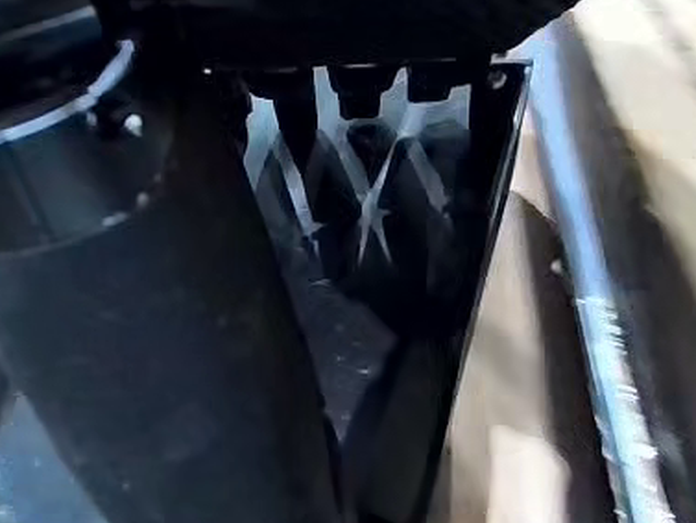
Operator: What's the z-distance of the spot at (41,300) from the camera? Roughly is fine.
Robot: 55 mm or so.
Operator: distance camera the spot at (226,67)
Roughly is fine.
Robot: Approximately 73 mm.
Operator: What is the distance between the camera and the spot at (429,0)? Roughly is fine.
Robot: About 64 mm.
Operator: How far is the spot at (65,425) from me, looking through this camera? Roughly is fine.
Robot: Depth: 63 mm.
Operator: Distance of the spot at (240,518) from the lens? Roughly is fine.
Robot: Around 73 mm.
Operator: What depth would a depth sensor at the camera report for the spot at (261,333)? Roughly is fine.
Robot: Roughly 69 mm from the viewpoint.
